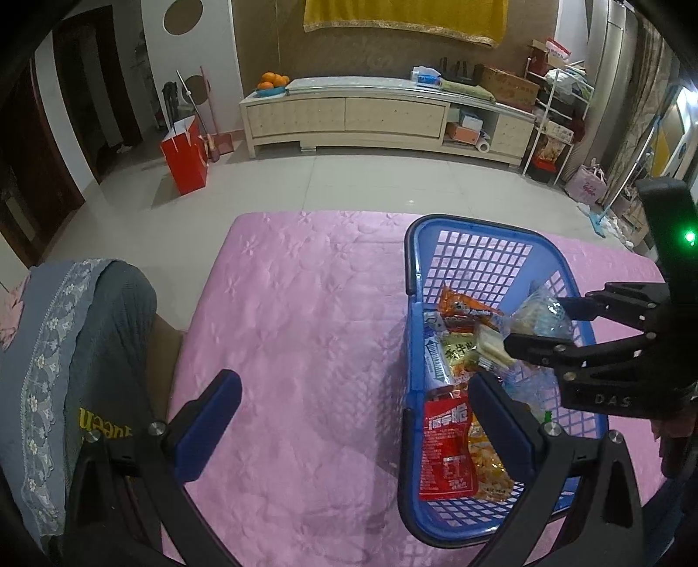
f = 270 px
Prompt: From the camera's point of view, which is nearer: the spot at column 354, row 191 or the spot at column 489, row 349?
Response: The spot at column 489, row 349

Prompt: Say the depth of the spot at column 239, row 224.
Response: 41.5 cm

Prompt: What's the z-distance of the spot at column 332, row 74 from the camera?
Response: 125.1 cm

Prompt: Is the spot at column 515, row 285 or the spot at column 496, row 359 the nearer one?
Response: The spot at column 496, row 359

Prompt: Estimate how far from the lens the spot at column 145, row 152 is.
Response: 173.1 cm

